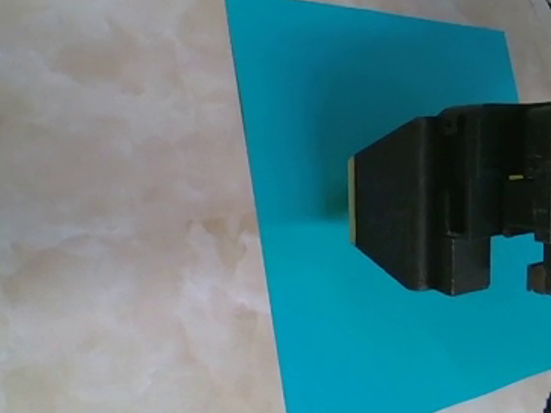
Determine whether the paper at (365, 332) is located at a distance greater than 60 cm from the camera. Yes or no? No
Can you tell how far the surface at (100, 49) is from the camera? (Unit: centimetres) ~21.6 cm
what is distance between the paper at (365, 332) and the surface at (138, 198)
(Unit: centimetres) ~11.6 cm
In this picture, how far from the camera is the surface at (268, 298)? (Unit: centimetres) ~23.8 cm
